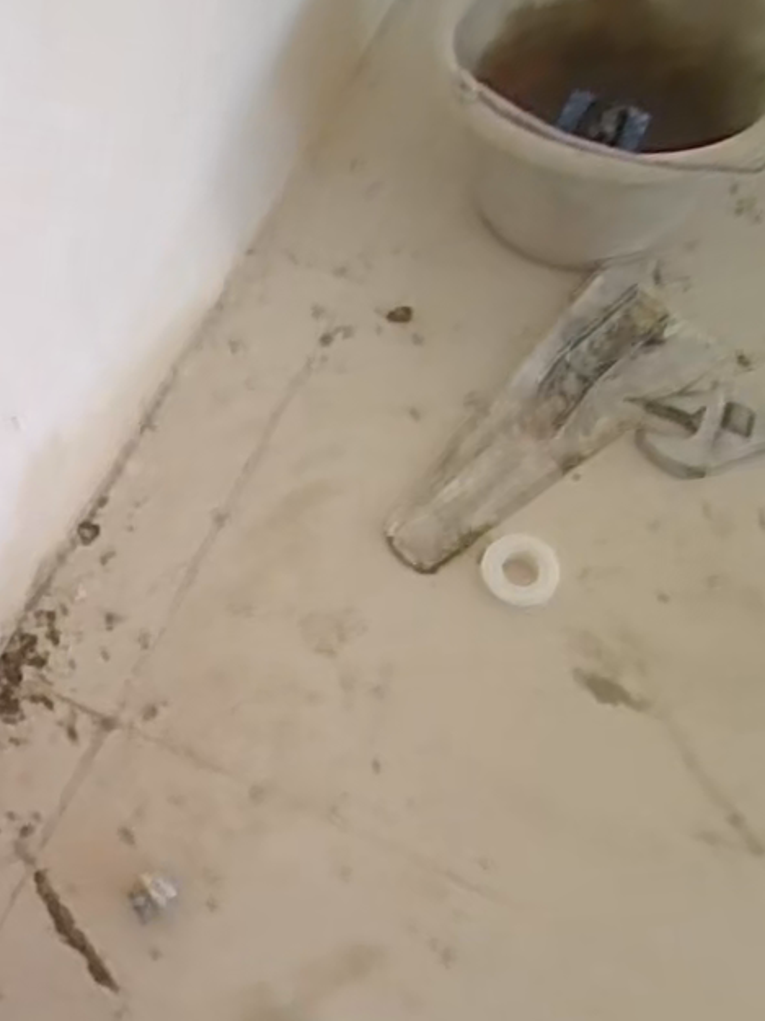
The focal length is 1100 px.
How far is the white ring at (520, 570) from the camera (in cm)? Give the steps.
Endpoints: (479, 570), (561, 570)
Actual size ≈ 5.5 cm
Size in the image = 561 - 479 = 82 px
Depth = focal length × actual size / size in the image = 1100 × 5.5 / 82 = 73.8 cm
